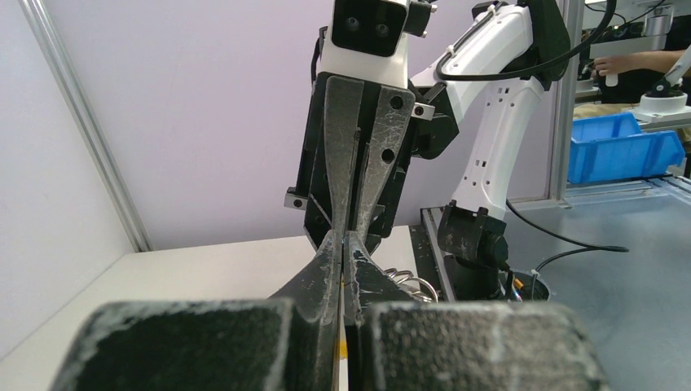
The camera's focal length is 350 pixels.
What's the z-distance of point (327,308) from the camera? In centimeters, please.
Approximately 7.2 cm.
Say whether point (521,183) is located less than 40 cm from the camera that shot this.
No.
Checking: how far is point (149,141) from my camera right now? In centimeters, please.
Approximately 81.6 cm.
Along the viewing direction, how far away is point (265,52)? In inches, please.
Approximately 28.7 in.
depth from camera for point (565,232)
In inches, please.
Approximately 26.4 in.
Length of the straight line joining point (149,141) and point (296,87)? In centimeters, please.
Approximately 37.3 cm.
